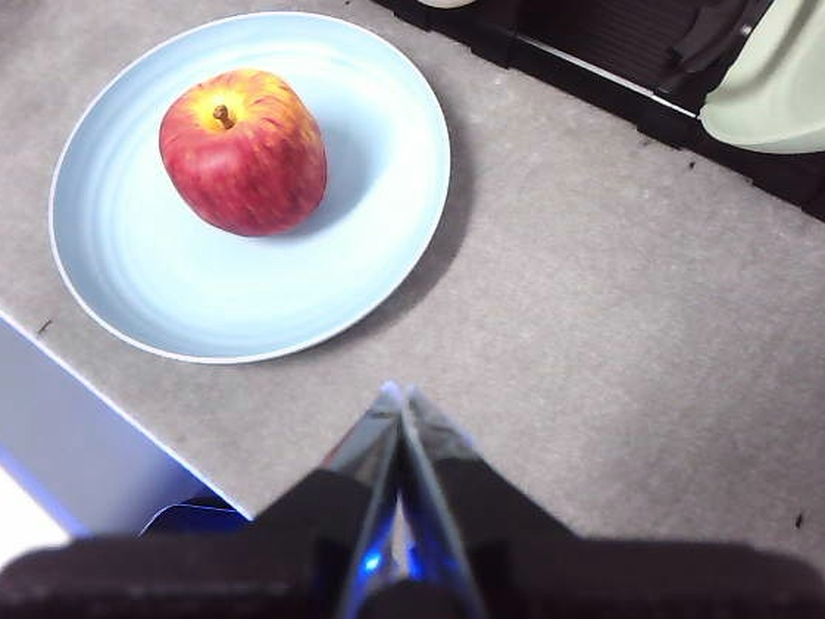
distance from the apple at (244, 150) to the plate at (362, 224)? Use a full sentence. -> A string stretched from the apple to the plate would measure 78 millimetres.
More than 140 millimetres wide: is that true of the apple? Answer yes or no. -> no
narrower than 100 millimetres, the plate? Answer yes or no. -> no
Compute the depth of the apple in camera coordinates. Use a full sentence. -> The depth of the apple is 272 millimetres.
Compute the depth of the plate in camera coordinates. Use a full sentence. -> From the viewpoint of this photo, the plate is 330 millimetres away.
